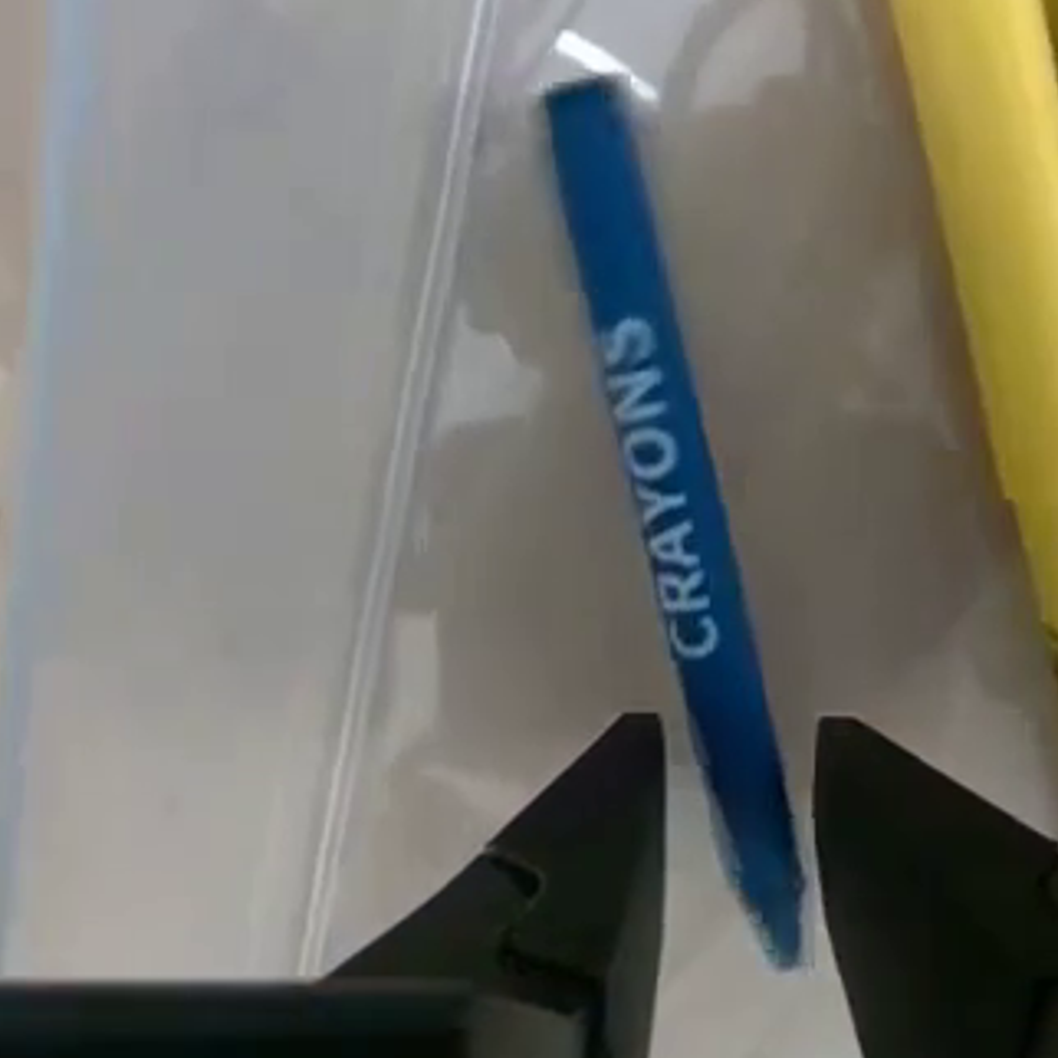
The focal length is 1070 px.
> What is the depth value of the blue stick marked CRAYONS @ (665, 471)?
9.3cm
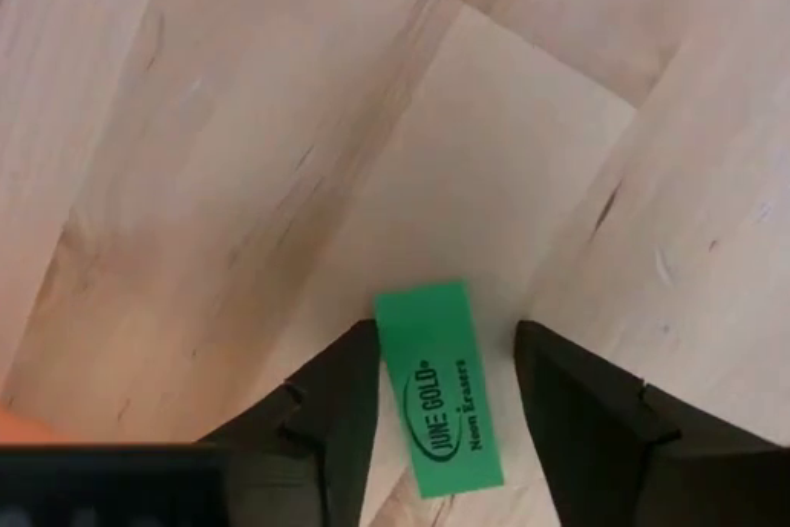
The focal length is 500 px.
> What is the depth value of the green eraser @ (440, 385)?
9.9cm
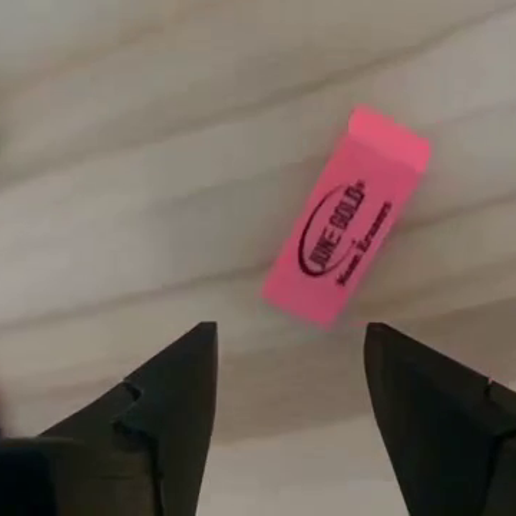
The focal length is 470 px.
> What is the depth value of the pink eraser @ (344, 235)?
11.1cm
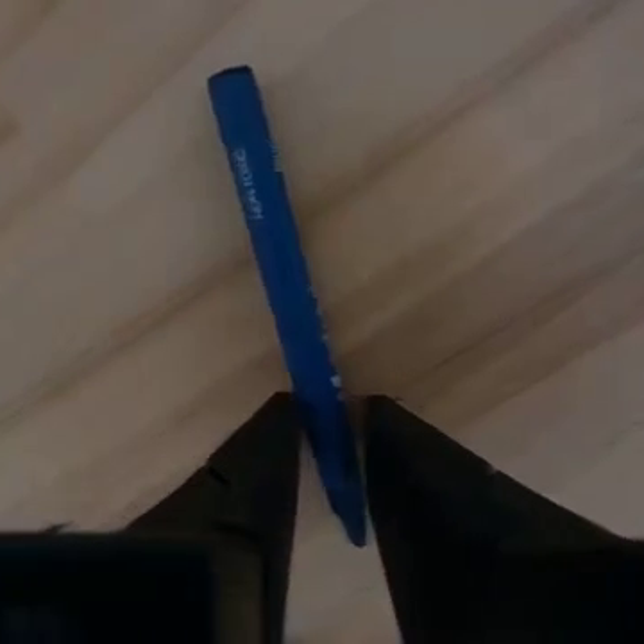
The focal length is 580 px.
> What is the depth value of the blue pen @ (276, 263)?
9.1cm
